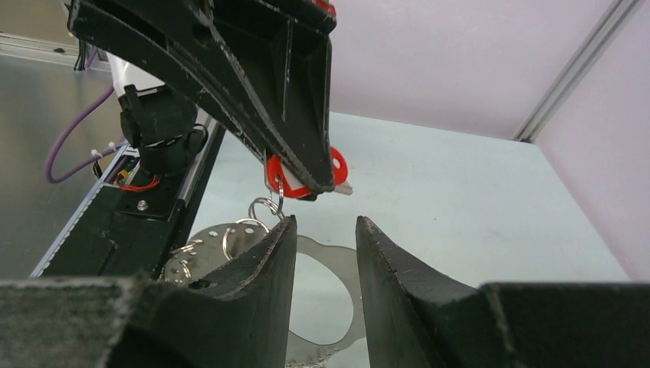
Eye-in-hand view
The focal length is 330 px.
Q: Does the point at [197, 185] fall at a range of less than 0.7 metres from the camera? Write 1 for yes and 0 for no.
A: 1
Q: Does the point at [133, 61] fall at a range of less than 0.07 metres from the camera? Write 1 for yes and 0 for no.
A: 0
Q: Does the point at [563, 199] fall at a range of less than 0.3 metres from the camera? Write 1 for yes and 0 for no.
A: 0
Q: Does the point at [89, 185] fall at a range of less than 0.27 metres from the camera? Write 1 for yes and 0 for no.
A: 0
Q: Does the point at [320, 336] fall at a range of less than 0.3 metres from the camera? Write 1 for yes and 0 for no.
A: 0
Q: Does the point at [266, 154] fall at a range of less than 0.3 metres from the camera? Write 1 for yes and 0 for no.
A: 1
